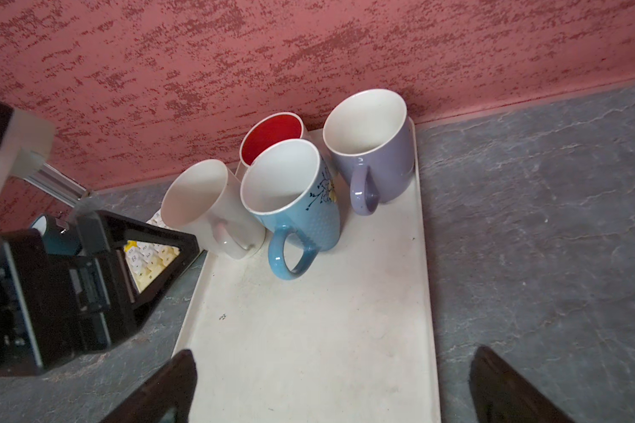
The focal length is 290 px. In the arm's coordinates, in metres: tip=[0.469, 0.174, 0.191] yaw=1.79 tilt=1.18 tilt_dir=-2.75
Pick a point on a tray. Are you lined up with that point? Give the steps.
Tray: at (315, 353)
Where the gripper would land if lowered straight down: (410, 414)
Gap right in the picture ≈ -0.079 m
Gap up in the picture ≈ 0.046 m
Picture right, in the arm's axes = (cos(yaw), sin(yaw)) = (cos(1.79), sin(1.79)) = (-0.217, 0.976)
Picture up, in the arm's axes = (-sin(yaw), cos(yaw)) = (-0.976, -0.217)
Move = gap right · picture right + gap up · picture up = -0.079 · (-0.217, 0.976) + 0.046 · (-0.976, -0.217) = (-0.028, -0.087) m
New position = tip + move = (0.469, 0.174) + (-0.028, -0.087) = (0.441, 0.087) m
Length of the move = √((-0.028)² + (-0.087)²) = 0.091 m
Lined up (within 0.02 m)? 0.091 ≥ 0.02, so no
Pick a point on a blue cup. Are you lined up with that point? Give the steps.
Blue cup: at (287, 185)
Where the gripper would land if lowered straight down: (410, 414)
Gap right in the picture ≈ -0.082 m
Gap up in the picture ≈ 0.184 m
Picture right, in the arm's axes = (cos(yaw), sin(yaw)) = (cos(1.79), sin(1.79)) = (-0.217, 0.976)
Picture up, in the arm's axes = (-sin(yaw), cos(yaw)) = (-0.976, -0.217)
Move = gap right · picture right + gap up · picture up = -0.082 · (-0.217, 0.976) + 0.184 · (-0.976, -0.217) = (-0.162, -0.120) m
New position = tip + move = (0.469, 0.174) + (-0.162, -0.120) = (0.307, 0.054) m
Length of the move = √((-0.162)² + (-0.120)²) = 0.202 m
Lined up (within 0.02 m)? 0.202 ≥ 0.02, so no
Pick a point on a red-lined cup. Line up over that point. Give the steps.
Red-lined cup: at (281, 127)
Where the gripper would land if lowered straight down: (410, 414)
Gap right in the picture ≈ -0.097 m
Gap up in the picture ≈ 0.281 m
Picture right, in the arm's axes = (cos(yaw), sin(yaw)) = (cos(1.79), sin(1.79)) = (-0.217, 0.976)
Picture up, in the arm's axes = (-sin(yaw), cos(yaw)) = (-0.976, -0.217)
Move = gap right · picture right + gap up · picture up = -0.097 · (-0.217, 0.976) + 0.281 · (-0.976, -0.217) = (-0.253, -0.156) m
New position = tip + move = (0.469, 0.174) + (-0.253, -0.156) = (0.216, 0.018) m
Length of the move = √((-0.253)² + (-0.156)²) = 0.297 m
Lined up before the move (within 0.02 m)? 0.297 ≥ 0.02, so no
